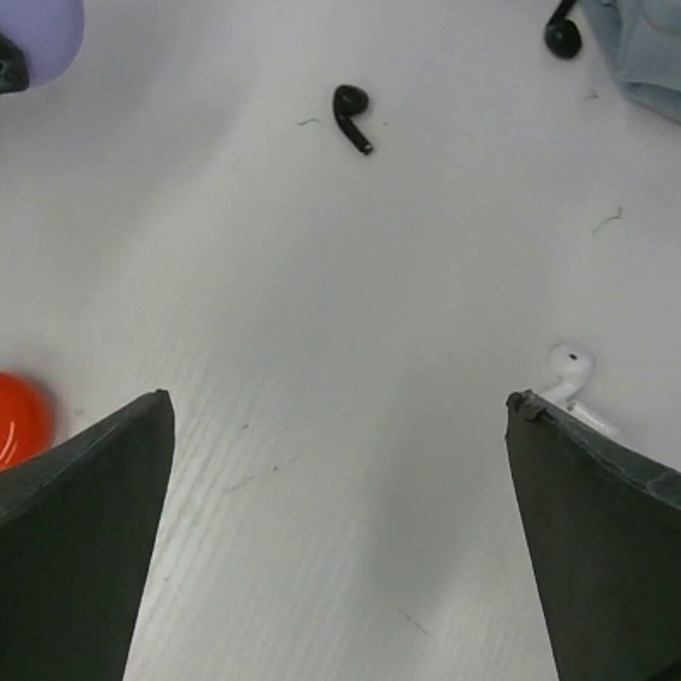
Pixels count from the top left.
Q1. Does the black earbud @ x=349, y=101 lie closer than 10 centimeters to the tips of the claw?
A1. no

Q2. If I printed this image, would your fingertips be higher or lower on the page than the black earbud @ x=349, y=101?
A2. lower

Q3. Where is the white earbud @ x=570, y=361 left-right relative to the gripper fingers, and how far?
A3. right: 8.9 centimeters

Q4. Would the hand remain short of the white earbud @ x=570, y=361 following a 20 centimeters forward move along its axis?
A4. no

